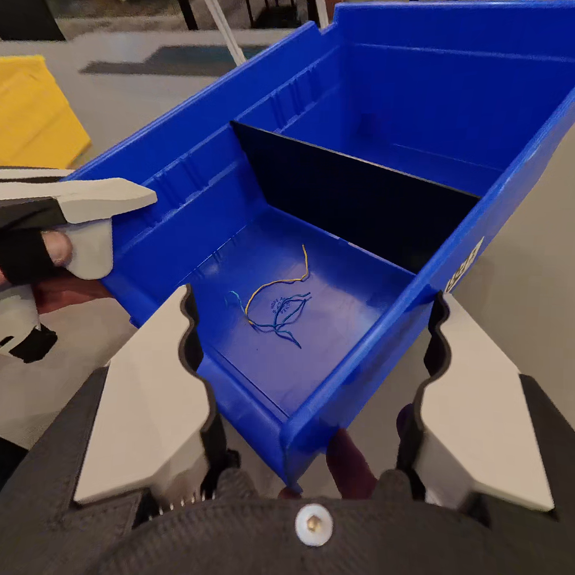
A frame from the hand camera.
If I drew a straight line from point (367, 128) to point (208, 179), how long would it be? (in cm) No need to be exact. 17
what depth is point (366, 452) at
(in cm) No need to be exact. 20
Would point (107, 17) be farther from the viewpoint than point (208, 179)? Yep
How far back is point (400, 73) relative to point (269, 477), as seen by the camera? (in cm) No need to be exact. 6
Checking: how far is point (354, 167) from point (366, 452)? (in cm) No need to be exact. 18
